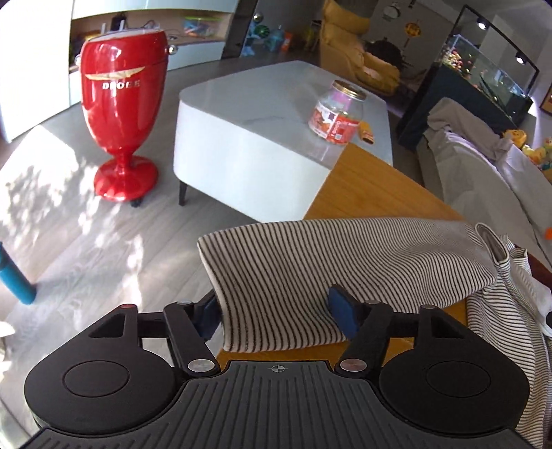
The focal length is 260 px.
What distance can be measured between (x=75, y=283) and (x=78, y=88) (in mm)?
1235

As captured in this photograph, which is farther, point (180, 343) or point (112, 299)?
point (112, 299)

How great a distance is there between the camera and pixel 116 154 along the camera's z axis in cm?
65.7

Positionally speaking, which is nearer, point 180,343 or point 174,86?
point 180,343

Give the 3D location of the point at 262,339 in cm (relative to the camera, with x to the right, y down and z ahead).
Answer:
(-0.8, 5.6, 12.3)

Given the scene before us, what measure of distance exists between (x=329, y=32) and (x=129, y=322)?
2571mm

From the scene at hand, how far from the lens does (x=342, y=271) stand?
0.540 ft

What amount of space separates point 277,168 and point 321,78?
0.832 meters

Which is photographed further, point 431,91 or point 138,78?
point 431,91

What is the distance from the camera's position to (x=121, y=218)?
2.399 feet

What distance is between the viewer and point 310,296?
5.77 inches

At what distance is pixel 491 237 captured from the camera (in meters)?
0.241

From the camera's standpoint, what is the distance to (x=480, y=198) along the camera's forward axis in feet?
2.638

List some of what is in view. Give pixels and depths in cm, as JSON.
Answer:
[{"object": "striped shirt", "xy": [345, 263], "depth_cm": 17.0}, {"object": "tabletop", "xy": [373, 187], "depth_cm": 28.8}]

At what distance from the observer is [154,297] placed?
2.042 feet

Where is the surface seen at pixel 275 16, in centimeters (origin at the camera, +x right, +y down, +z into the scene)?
(-2.2, -290.2, 266.7)

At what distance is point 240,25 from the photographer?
2106 mm

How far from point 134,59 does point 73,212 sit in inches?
21.31
